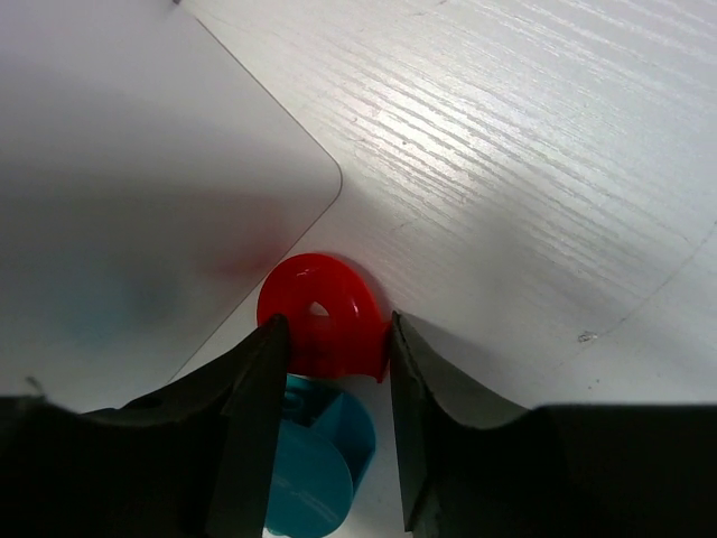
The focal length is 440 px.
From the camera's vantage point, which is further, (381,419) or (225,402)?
(381,419)

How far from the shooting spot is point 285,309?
0.143 m

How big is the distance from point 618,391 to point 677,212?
0.183ft

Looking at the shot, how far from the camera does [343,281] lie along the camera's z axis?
137mm

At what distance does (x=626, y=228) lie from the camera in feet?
0.417

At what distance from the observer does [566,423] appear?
3.5 centimetres

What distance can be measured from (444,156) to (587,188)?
43 mm

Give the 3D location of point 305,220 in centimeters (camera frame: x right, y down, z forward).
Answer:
(-1.7, -1.8, 14.3)

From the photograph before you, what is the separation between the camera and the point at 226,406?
0.264 feet

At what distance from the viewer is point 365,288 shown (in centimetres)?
13.9

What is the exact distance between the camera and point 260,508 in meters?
0.110

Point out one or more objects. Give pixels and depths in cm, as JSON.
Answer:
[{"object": "red round brick", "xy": [325, 303], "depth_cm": 13.8}]

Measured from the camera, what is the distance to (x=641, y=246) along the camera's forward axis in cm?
12.7

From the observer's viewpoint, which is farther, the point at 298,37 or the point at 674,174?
the point at 298,37

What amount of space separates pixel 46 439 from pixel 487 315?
0.408 ft

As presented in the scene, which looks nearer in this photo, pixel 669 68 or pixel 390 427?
pixel 669 68

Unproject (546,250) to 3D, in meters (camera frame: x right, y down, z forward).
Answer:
(0.057, -0.008, 0.134)

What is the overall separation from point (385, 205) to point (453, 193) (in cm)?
2.2
